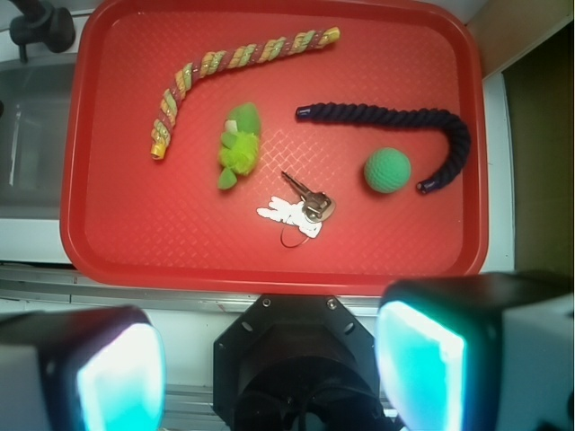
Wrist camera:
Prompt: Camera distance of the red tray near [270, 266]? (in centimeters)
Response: 27.9 centimeters.

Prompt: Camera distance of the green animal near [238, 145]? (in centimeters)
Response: 24.7 centimeters.

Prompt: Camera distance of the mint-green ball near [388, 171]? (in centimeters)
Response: 25.1 centimeters.

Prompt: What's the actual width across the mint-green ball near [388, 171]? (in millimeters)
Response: 39 millimeters.

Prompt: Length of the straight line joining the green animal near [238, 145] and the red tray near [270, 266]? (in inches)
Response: 4.5 inches.

